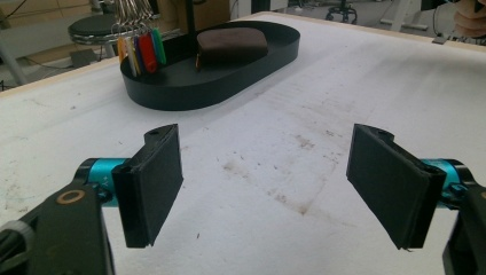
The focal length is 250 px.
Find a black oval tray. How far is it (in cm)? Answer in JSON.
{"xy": [181, 88], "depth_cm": 25.7}
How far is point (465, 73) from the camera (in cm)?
35.6
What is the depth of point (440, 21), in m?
2.716
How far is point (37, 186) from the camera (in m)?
0.188
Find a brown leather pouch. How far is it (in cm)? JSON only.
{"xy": [233, 45], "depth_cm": 36.8}
